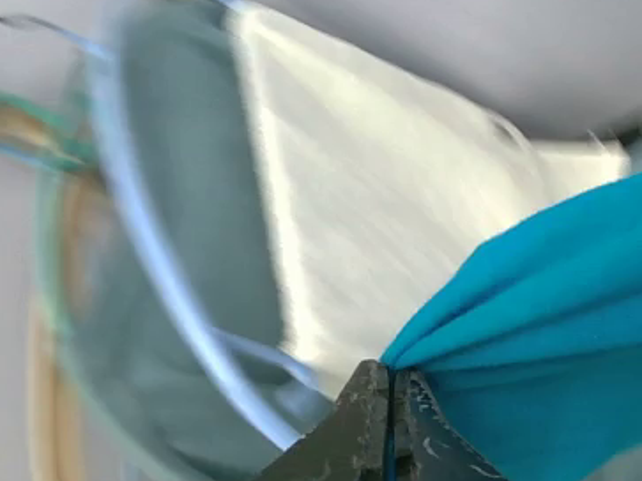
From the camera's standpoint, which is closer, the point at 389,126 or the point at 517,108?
the point at 389,126

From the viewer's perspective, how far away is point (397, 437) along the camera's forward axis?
0.099 meters

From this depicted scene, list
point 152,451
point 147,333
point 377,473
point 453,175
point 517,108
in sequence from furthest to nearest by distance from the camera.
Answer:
point 517,108, point 453,175, point 147,333, point 152,451, point 377,473

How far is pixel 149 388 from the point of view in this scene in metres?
0.354

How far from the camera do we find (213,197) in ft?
1.376

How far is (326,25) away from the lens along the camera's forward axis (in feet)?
1.953

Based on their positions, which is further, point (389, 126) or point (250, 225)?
point (389, 126)

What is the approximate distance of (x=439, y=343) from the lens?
0.136 metres

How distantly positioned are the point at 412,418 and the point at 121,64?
37.9 centimetres

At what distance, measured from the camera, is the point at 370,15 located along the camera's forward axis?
0.582 m

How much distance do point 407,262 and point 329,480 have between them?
0.383 metres

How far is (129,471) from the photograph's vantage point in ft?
1.169

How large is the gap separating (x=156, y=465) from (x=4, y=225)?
17.1 centimetres

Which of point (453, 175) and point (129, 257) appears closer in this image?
point (129, 257)

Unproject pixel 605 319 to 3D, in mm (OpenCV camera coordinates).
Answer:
(59, 16, 136)

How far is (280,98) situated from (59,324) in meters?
0.214

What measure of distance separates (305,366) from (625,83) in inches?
18.51

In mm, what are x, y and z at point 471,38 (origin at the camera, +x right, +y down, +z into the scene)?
(130, -174, 596)

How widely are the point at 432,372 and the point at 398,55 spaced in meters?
0.514

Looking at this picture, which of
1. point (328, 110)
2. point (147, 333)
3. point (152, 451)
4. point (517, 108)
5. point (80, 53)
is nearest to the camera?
point (152, 451)

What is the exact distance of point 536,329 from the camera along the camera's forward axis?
0.137 meters

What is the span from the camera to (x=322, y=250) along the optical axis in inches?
15.47

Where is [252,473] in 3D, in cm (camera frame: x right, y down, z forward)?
(-3.7, 12.5, 36.8)
